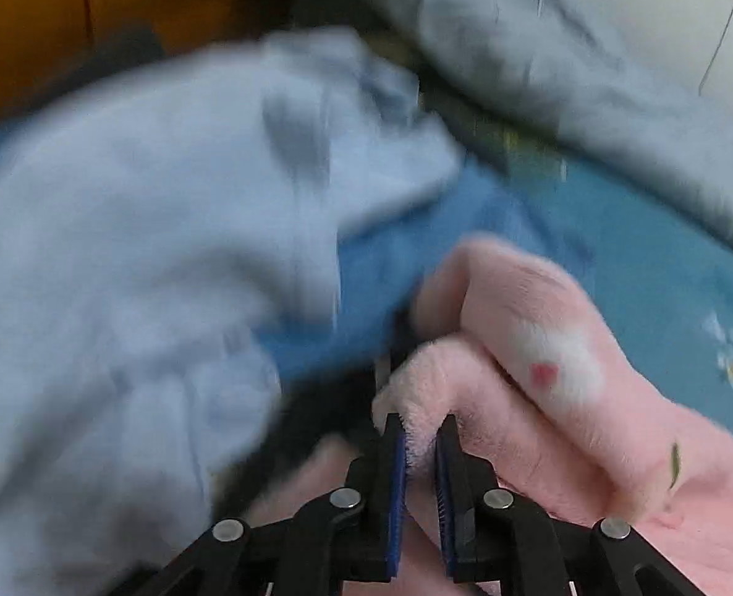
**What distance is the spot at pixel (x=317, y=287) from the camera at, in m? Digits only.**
0.148

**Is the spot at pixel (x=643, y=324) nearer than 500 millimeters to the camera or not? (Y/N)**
Y

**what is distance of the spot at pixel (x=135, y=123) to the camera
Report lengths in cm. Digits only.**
12.4

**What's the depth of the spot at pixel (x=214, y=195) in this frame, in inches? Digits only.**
5.3

